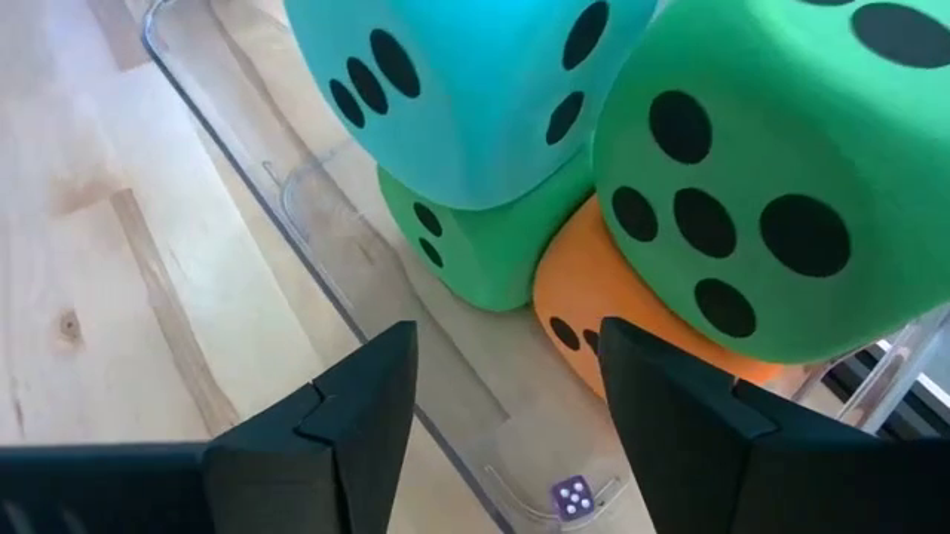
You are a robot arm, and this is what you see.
Sideways distance, fingertips to the blue die @ (466,82) (mm)? Number only. Positive means right.
Answer:
-11
up or down in the picture so the gripper points at the blue die @ (466,82)
Answer:
up
Which vertical adjustment, up or down in the camera picture, aims the jaws straight at the tiny purple die @ (572,496)?
Answer:
down
Please report the left/right offset of the tiny purple die @ (572,496) from the gripper. Answer in mm. Number only. Use signs: + is right.
Answer:
31
What forward distance along the tool axis separates the fingertips from the tiny purple die @ (572,496) (mm)? Number only.
Answer:
55
remaining gripper advance to the blue die @ (466,82) (mm)? Number only.
Answer:
16
